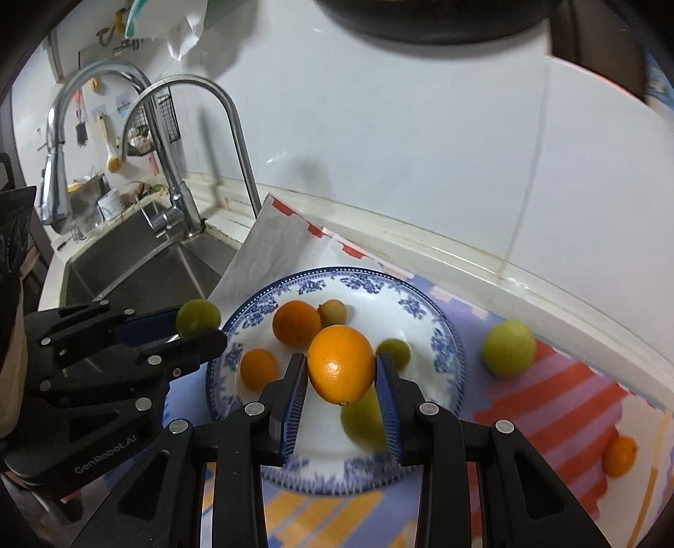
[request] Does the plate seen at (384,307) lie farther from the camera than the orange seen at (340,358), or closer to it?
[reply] farther
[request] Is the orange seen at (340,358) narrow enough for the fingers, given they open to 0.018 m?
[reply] no
